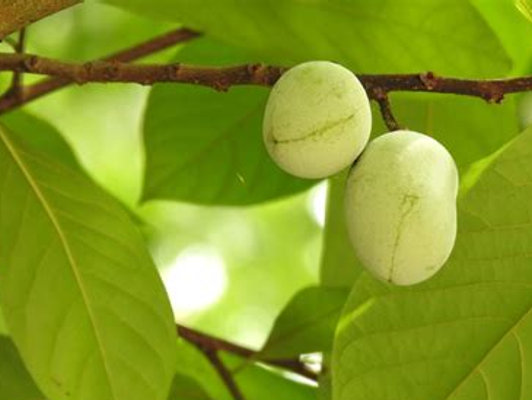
### What's the distance from my viewpoint to the green leaf at x=210, y=140?
I'd estimate 112.9 cm.

### Using depth, how far is the green fruit at x=403, y=206 from the green leaf at x=210, y=140?
I'd say 39.2 cm.

### Tell me the distance between the surface at x=252, y=162 and the brown branch at x=242, y=351.
12.3 cm or so.

### does the green fruit at x=403, y=206 sit closer to the lens than the brown branch at x=242, y=351 does
Reply YES or NO.
YES

### Would you say the surface at x=528, y=264 lies more than 200 cm from where the camera is? Reply YES or NO.
NO

### Depth check: which is nearer the camera, the surface at x=104, y=339 or the surface at x=300, y=333?
That would be the surface at x=104, y=339.

### What's the range from the camera to the surface at x=252, y=162?
It's 111.1 cm away.

